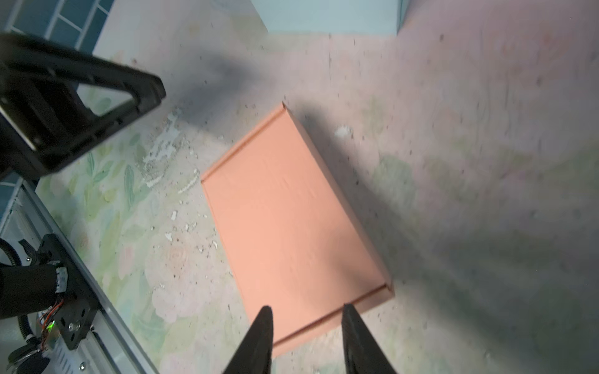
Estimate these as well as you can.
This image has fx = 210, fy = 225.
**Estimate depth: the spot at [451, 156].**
16.1 cm

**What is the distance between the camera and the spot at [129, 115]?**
14.5 cm

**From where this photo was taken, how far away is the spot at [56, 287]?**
30.6 cm

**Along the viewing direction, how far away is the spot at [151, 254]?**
27.1 cm

